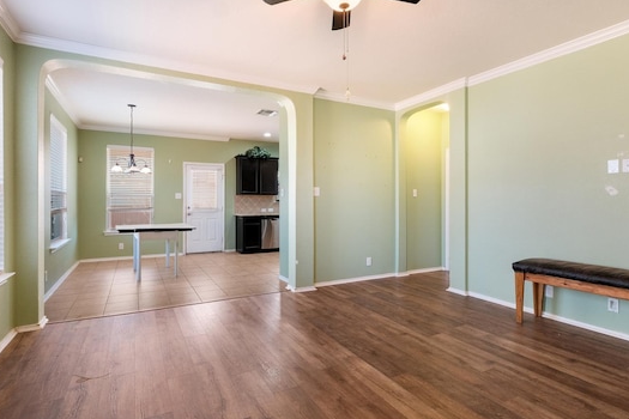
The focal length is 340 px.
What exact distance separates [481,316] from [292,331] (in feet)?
6.29

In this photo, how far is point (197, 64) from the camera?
143 inches

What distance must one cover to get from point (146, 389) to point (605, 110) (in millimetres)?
4211

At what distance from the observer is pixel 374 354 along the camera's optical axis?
265 centimetres

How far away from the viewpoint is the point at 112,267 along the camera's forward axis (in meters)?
6.10

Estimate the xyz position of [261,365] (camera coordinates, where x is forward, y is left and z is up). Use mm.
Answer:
(2466, 379, -1117)

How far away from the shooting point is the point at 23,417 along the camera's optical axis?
1.85m

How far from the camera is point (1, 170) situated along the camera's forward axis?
8.95 ft

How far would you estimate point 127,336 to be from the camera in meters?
2.96

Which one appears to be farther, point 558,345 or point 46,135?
point 46,135

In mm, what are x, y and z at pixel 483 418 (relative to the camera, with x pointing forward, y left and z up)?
(1887, -909, -1126)

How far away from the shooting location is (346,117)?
16.0 feet

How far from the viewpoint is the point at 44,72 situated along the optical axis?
3.17m

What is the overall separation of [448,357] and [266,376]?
136 cm

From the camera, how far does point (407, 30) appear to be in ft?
9.65

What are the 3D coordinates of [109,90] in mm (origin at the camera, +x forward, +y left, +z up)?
(4585, 2779, 1617)

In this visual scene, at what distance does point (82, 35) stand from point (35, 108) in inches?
30.6

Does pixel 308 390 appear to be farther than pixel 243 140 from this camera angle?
No

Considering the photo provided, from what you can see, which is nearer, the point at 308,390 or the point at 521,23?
the point at 308,390

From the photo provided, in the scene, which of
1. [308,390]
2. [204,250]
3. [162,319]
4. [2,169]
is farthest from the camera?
[204,250]

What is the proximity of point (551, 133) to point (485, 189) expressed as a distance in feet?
2.91

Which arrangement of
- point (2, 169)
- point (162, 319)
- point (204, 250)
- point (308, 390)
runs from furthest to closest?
point (204, 250), point (162, 319), point (2, 169), point (308, 390)

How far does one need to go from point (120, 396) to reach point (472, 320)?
303 centimetres
